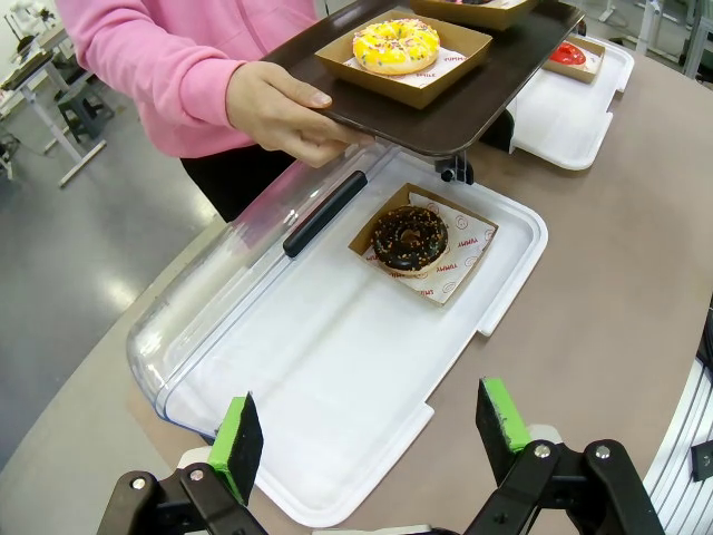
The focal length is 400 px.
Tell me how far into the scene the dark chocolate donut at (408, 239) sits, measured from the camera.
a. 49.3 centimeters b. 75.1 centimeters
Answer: a
